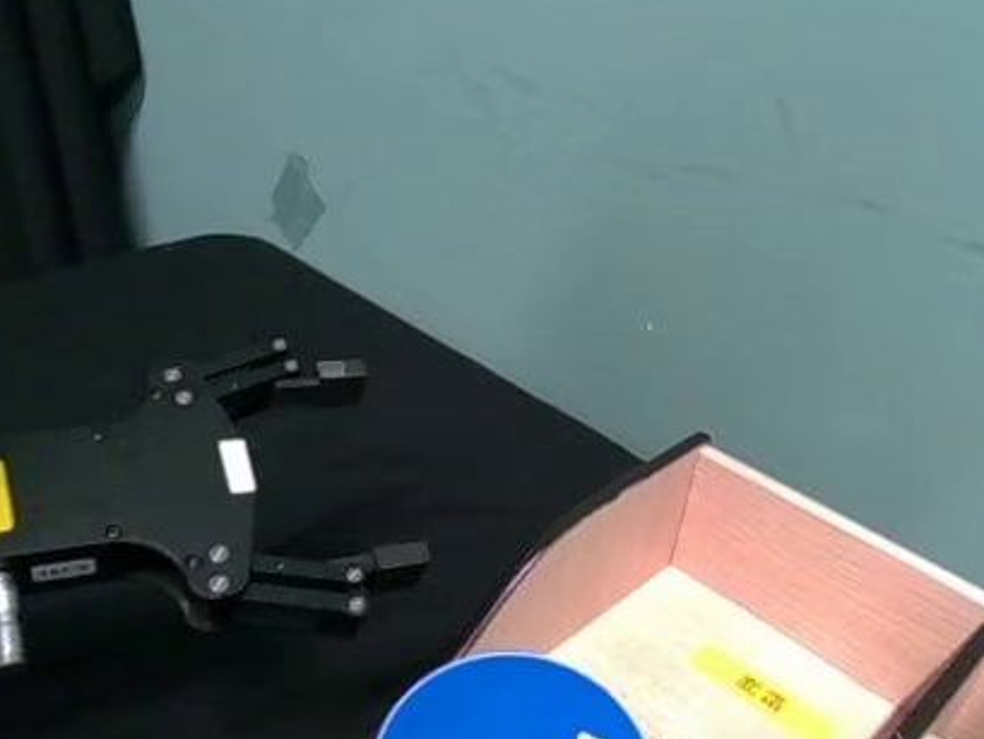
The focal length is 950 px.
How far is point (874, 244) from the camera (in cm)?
42.3
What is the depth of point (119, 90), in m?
0.84
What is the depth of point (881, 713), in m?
0.31
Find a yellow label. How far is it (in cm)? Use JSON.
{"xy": [756, 689], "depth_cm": 31.3}
